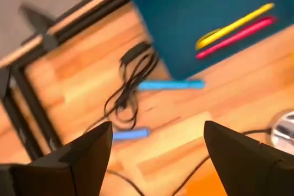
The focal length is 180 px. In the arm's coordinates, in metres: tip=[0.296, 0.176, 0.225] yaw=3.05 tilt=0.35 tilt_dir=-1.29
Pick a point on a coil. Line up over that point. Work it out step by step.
Coil: pixel (131, 82)
Where the gripper would land: (166, 106)
Offset right in the image ~ -0.065 m
Offset up in the image ~ 0.049 m
Image right, in the arm's axes = (cos(yaw), sin(yaw)) = (cos(3.05), sin(3.05)) = (-0.996, 0.091)
Image up, in the arm's axes = (-sin(yaw), cos(yaw)) = (-0.091, -0.996)
Move = offset right * image right + offset up * image up = -0.065 * (-0.996, 0.091) + 0.049 * (-0.091, -0.996) = (0.060, -0.055) m
New position = tip + move = (0.296, 0.176) + (0.060, -0.055) = (0.356, 0.121) m
Distance to move = sqrt(0.060**2 + (-0.055)**2) = 0.081 m
Lined up to begin with (within 0.02 m)? 0.081 >= 0.02, so no
